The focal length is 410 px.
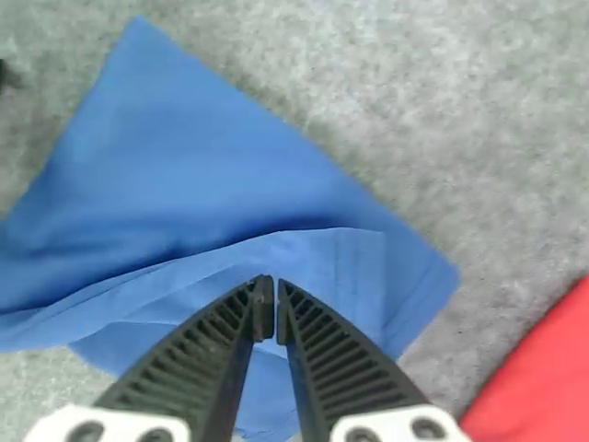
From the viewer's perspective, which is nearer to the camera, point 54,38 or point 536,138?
point 54,38

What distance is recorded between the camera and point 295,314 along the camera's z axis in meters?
0.115

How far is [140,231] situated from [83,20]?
87mm

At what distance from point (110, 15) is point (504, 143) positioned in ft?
0.581

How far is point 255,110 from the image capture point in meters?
0.171

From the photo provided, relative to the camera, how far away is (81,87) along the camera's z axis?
172 mm

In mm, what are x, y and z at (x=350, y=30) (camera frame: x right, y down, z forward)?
(19, -79, 173)

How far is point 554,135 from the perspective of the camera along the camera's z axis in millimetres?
192

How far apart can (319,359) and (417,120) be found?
12.8 cm

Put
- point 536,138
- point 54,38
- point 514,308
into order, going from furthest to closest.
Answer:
point 514,308 → point 536,138 → point 54,38

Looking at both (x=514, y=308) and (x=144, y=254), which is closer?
(x=144, y=254)

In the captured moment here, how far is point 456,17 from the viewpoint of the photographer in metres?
0.175

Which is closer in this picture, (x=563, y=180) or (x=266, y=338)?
(x=266, y=338)

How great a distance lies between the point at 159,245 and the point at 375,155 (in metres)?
0.102

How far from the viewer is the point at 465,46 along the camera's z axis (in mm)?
178

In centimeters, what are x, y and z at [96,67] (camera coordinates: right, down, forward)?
(-8.5, -6.3, 17.0)

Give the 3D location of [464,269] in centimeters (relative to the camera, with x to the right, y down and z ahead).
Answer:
(8.0, 2.4, 20.9)

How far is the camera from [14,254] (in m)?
0.161

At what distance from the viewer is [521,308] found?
21.6 cm

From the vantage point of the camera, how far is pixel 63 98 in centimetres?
17.2

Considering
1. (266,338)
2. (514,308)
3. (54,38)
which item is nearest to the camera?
(266,338)

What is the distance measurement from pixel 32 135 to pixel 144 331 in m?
0.096

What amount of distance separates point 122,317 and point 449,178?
15.6cm
